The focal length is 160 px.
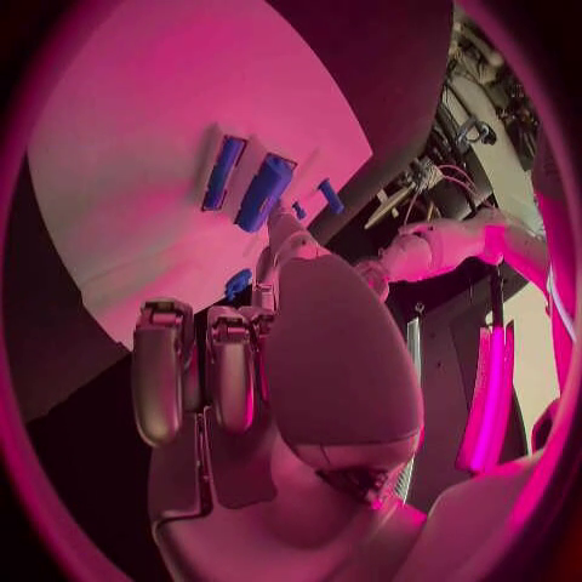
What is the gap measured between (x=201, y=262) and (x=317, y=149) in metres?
0.182

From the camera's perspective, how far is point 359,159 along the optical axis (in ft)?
0.774

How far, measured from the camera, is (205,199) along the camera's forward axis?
11.6cm

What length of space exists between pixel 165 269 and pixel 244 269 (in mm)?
183

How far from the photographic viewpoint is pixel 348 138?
0.170 meters

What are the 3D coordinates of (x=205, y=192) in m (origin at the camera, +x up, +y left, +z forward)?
(0.062, 0.064, 0.111)

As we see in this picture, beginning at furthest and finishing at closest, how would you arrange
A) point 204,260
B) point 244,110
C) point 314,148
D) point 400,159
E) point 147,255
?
point 400,159 > point 204,260 > point 314,148 > point 147,255 > point 244,110

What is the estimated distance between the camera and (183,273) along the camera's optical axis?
185 millimetres

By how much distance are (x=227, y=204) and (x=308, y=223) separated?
254mm

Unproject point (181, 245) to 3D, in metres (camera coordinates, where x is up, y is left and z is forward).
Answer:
(0.037, 0.108, 0.145)

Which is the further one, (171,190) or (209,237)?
(209,237)

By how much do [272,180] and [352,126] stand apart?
0.446 ft

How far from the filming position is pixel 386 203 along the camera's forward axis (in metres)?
1.334

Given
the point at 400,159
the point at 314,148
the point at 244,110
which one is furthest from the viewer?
the point at 400,159

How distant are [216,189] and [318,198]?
20.6cm

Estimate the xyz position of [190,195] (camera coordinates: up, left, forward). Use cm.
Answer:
(6.1, 7.7, 11.0)

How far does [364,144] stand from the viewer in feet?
0.663

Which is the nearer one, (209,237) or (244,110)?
(244,110)

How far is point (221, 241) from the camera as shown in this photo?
0.633ft

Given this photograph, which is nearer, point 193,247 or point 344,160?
point 193,247

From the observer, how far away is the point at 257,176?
0.116m

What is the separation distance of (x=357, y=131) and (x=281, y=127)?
0.126 metres

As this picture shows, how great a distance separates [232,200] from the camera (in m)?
0.132
